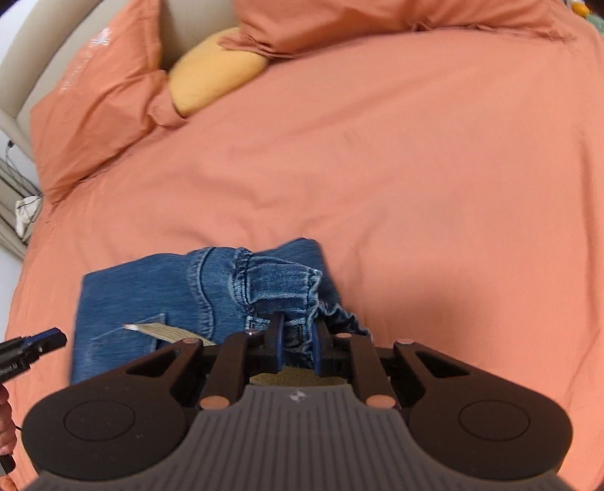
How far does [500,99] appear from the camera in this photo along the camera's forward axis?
193mm

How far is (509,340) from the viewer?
0.415 feet

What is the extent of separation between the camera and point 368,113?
0.243 m

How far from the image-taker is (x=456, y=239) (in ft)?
0.543

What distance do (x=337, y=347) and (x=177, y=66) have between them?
590 millimetres

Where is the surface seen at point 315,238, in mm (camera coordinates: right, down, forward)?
(8, -11, 207)

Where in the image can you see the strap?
[166,331]

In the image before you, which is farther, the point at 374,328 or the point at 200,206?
the point at 200,206

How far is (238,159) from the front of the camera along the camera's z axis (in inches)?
11.22

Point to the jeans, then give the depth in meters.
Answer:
(279, 283), 0.136 meters

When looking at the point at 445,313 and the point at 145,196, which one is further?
the point at 145,196

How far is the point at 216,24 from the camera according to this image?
0.418m

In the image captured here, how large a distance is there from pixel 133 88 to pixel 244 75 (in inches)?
9.01

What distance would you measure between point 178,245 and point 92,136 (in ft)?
1.339

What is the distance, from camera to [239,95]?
361 millimetres

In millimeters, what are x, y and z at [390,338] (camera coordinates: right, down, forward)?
(52, 52, 158)

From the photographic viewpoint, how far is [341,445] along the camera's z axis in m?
0.043

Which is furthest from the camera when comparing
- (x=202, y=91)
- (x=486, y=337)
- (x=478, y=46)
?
(x=202, y=91)

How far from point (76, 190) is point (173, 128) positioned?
1.322 feet
